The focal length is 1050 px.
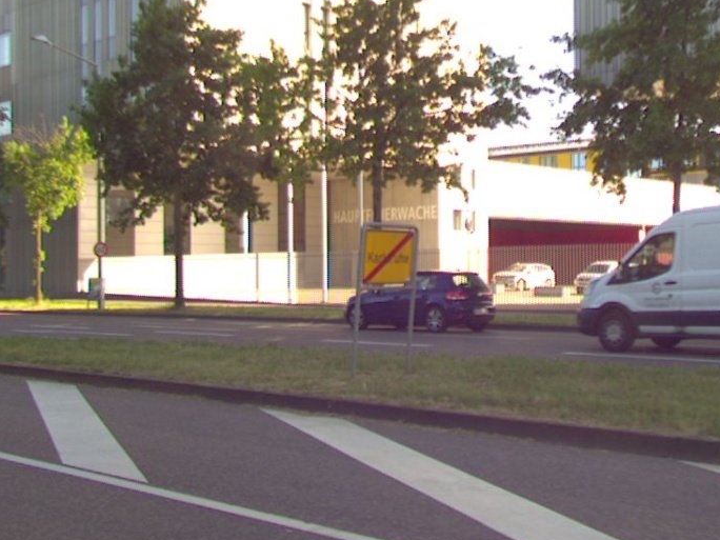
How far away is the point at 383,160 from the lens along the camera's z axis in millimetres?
30488

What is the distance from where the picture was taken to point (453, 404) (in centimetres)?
934

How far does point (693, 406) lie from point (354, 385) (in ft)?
12.0

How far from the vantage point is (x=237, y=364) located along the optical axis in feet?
44.7

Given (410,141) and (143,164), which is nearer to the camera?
(410,141)

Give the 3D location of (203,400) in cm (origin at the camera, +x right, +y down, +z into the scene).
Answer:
(-162, 133, 1124)

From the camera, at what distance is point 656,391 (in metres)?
9.46

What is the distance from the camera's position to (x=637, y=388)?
9.91 metres

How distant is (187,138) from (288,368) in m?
24.9

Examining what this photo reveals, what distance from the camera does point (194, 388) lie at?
1144 cm

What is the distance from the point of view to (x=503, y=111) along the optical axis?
30386 mm

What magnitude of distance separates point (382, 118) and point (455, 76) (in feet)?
8.85

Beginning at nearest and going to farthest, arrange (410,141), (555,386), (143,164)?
(555,386), (410,141), (143,164)

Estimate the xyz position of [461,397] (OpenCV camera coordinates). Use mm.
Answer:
(933, 1113, 9473)

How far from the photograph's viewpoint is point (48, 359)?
15.6 metres

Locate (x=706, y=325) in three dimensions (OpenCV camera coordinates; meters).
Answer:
(5.52, 0.85, 16.32)

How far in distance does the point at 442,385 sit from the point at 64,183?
3661 cm

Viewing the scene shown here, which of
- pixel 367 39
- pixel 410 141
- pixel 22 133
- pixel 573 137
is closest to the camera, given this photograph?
pixel 573 137

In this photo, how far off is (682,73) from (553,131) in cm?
427

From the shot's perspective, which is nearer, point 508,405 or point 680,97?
point 508,405

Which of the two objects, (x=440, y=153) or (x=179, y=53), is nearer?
(x=440, y=153)

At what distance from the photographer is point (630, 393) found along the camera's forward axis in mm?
9486

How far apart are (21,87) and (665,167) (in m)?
44.2
